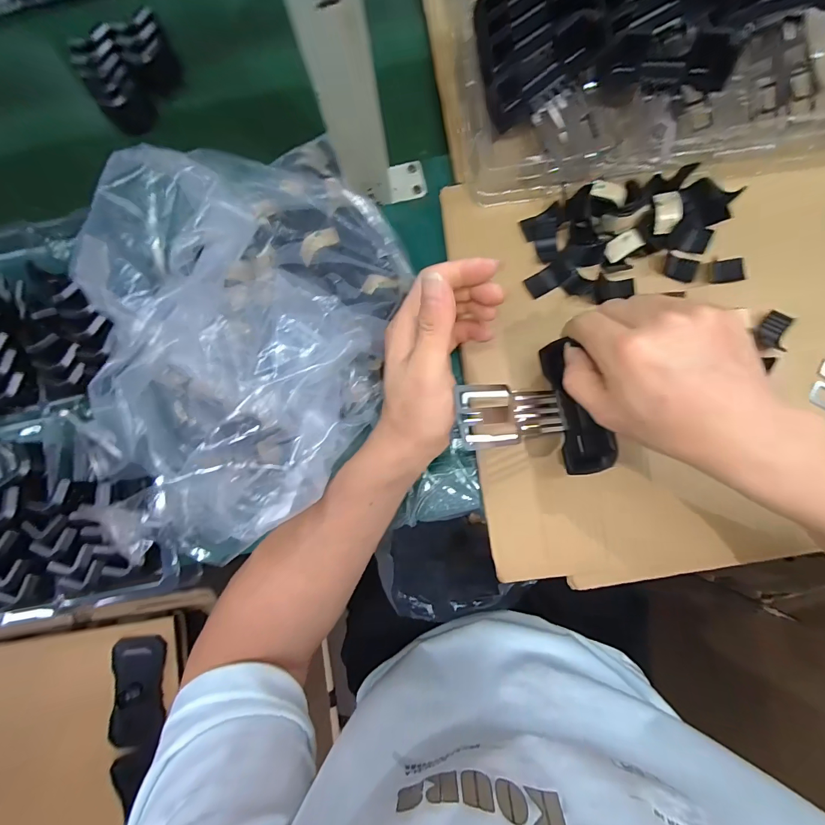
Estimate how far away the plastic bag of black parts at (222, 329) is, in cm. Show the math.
Opposite edges: (219, 151), (219, 564)
Actual span ≈ 29.2 cm
Apparent span = 564 - 151 = 413 px
Focal length ≈ 390 px
Distance = focal length · actual span / apparent span = 390 · 29.2 / 413 = 27.6 cm
